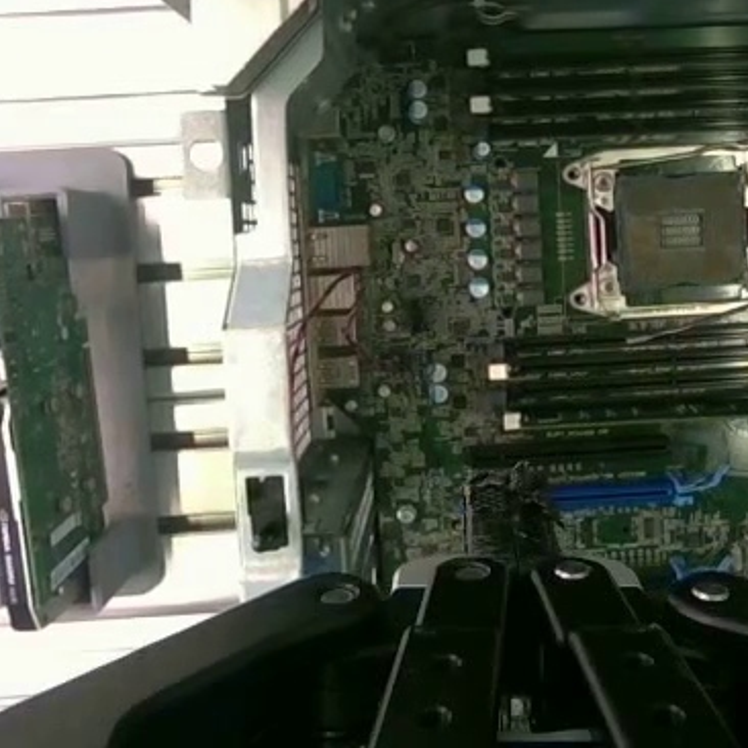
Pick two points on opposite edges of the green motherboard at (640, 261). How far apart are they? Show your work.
True span ≈ 24.4 cm
Endpoints: (639, 32), (643, 574)
Span in the image = √((643 - 639)² + (574 - 32)²) = 542 px
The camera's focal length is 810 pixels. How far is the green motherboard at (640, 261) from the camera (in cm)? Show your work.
Distance from the camera = focal length × true span / span in the image = 810 × 24.4 / 542 = 36.5 cm
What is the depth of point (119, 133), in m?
0.372
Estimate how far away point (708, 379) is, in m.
0.362
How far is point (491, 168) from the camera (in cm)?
35.6
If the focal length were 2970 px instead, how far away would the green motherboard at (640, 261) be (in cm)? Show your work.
Distance from the camera = focal length × true span / span in the image = 2970 × 24.4 / 542 = 133.7 cm
